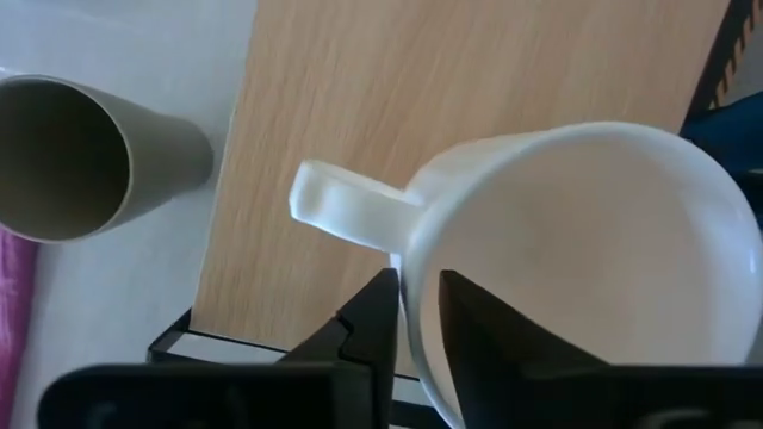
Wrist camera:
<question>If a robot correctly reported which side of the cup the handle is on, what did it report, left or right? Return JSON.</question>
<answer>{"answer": "right"}</answer>
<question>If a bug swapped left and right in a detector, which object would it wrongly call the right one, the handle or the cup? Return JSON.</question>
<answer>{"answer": "the cup"}</answer>
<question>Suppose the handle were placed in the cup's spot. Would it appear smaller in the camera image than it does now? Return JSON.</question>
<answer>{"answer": "yes"}</answer>
